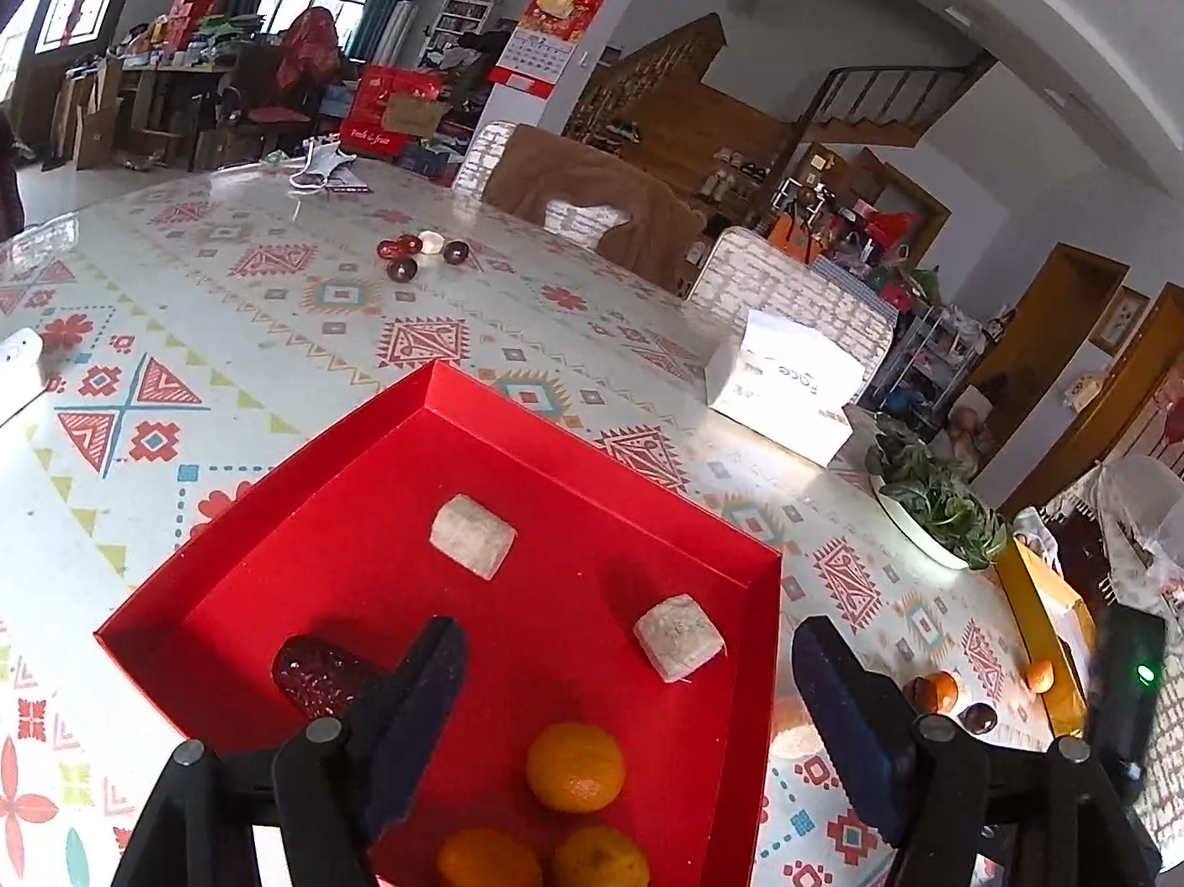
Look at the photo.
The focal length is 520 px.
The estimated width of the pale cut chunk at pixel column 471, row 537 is 4 centimetres.
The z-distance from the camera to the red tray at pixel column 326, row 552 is 20 centimetres.
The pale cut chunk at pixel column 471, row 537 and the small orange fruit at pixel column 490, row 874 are 14 centimetres apart.
